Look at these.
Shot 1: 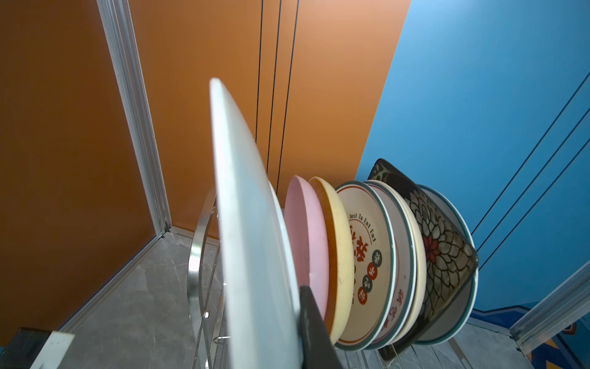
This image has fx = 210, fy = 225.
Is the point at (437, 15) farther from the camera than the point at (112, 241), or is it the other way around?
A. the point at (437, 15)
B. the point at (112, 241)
B
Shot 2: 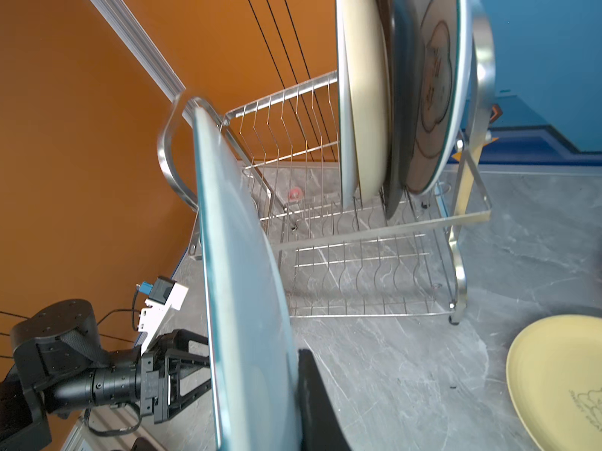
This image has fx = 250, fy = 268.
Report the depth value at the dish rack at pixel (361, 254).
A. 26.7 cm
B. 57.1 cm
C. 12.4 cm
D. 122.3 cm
B
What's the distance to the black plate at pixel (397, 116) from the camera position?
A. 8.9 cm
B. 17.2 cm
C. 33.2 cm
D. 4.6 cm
B
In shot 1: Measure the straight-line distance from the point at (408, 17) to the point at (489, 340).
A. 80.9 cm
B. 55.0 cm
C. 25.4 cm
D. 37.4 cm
A
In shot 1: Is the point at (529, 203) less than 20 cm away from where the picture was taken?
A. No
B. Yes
A
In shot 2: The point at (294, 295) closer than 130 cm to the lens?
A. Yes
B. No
A
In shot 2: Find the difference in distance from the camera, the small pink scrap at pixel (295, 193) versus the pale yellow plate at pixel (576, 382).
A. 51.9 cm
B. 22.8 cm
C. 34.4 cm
C
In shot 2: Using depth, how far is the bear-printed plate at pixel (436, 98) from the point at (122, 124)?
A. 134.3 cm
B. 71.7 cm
B
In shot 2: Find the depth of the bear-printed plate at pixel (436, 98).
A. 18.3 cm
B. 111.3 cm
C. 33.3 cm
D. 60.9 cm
A
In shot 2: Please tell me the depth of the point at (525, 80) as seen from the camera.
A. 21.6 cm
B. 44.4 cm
B
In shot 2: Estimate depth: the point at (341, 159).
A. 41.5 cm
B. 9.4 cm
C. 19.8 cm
C
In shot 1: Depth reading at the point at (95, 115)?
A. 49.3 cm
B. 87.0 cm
A
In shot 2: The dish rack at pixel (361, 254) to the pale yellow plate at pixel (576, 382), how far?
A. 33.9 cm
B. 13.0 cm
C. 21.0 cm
A
